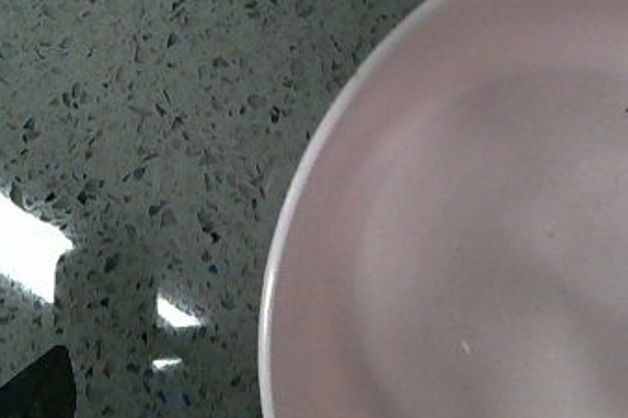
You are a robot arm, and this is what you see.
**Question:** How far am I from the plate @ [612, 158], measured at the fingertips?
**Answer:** 69 mm

